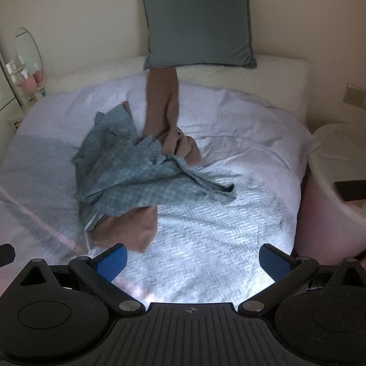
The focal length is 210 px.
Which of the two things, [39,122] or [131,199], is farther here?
[39,122]

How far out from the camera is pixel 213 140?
519mm

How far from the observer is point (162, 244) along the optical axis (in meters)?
0.385

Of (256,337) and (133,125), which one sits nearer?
(256,337)

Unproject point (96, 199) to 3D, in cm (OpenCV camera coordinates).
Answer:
(-17.7, 3.2, 40.4)

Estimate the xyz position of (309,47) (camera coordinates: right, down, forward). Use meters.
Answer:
(0.433, -0.483, 0.516)

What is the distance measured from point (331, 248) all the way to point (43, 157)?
1.083 metres

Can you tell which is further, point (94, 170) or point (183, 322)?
point (94, 170)

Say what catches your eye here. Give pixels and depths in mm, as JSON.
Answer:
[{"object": "dark phone", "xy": [356, 190], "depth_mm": 436}, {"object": "white round-lidded bin", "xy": [361, 175], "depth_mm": 478}, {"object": "grey cushion", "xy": [199, 31], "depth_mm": 555}, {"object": "brown hem", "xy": [133, 228], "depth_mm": 369}]

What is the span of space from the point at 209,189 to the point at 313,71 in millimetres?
637

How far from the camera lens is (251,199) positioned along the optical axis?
1.372 feet

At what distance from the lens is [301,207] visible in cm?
66.1

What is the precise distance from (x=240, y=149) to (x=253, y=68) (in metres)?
0.302

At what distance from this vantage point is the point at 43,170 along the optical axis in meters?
0.646

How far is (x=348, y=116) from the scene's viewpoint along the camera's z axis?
61.6 centimetres

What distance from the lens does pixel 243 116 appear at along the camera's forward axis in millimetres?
532

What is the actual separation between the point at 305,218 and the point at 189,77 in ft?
2.017

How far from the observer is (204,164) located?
468mm
